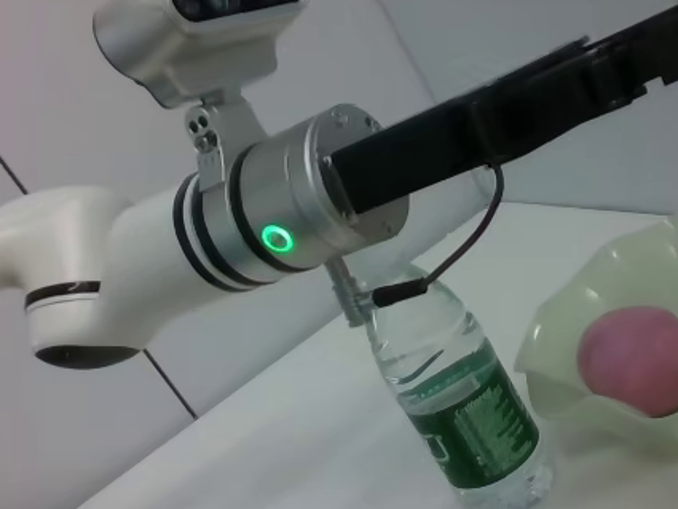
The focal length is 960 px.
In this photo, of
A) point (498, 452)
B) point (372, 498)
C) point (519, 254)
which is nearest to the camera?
point (498, 452)

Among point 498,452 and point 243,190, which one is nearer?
point 243,190

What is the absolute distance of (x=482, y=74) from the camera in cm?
86.0

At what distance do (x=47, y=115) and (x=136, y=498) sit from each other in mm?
334

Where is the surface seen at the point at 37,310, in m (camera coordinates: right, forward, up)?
(-0.142, 0.471, -0.027)

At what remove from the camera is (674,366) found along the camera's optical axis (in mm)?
504

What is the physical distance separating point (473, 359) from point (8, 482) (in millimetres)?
541

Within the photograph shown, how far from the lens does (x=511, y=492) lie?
1.695 ft

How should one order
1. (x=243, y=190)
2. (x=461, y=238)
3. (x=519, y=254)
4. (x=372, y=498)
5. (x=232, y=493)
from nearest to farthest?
1. (x=243, y=190)
2. (x=372, y=498)
3. (x=232, y=493)
4. (x=519, y=254)
5. (x=461, y=238)

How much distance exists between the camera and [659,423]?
45.0 centimetres

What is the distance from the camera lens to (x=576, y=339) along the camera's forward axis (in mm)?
580

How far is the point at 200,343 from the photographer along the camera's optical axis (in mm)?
921

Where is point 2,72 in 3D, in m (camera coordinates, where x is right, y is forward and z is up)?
(-0.278, 0.837, 0.150)

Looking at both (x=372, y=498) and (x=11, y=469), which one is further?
(x=11, y=469)

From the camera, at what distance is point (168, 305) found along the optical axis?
1.479ft

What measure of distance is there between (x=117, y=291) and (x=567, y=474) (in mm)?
266

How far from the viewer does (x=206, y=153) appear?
1.357 feet

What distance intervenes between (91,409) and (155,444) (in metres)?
0.068

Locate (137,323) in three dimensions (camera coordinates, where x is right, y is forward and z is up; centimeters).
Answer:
(-9.4, 46.0, -3.2)

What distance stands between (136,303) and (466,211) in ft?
1.982

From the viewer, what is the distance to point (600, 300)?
1.976 ft

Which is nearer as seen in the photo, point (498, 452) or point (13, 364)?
point (498, 452)

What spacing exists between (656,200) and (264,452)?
14.58 inches
